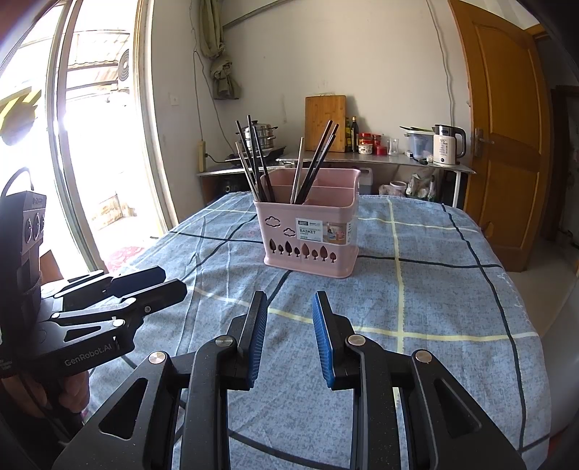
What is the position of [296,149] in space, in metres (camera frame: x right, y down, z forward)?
(0.063, -0.731, 1.638)

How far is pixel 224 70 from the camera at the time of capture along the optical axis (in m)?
1.34

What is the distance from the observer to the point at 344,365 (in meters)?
0.07

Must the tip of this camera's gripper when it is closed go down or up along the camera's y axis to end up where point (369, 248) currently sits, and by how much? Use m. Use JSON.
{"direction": "up", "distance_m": 0.027}

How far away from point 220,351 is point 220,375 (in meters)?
0.01

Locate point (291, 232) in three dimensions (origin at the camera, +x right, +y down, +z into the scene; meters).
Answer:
(0.005, -0.015, 0.318)

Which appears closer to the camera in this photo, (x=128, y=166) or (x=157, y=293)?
(x=157, y=293)

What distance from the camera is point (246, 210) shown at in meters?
0.59

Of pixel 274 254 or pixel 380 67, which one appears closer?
pixel 274 254

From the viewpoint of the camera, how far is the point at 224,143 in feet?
5.51

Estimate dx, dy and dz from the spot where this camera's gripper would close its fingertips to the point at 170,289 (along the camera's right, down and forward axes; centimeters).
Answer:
(-8.6, -0.3, 1.5)

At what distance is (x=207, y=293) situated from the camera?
307 millimetres

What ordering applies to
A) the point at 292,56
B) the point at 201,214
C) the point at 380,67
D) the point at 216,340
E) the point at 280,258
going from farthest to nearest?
1. the point at 292,56
2. the point at 380,67
3. the point at 201,214
4. the point at 280,258
5. the point at 216,340

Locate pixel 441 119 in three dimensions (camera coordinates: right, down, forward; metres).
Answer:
(1.087, -0.879, 1.118)

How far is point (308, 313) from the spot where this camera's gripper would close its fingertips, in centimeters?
14.2

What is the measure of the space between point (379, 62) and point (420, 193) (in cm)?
100.8

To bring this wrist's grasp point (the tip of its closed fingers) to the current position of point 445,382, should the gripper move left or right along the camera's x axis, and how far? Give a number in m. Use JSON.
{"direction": "right", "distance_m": 0.050}

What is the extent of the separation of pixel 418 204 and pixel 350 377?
0.59 metres

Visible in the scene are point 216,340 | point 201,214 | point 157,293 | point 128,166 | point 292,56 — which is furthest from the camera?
point 128,166

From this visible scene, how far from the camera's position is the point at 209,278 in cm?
33.4

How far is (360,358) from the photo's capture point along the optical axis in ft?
0.22

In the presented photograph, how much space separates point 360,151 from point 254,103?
94.8 centimetres

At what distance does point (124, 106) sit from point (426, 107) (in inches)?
131.25

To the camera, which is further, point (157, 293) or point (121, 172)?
point (121, 172)

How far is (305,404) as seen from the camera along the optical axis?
0.523 ft

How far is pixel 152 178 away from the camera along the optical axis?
1.23 meters

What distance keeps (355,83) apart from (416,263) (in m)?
1.52
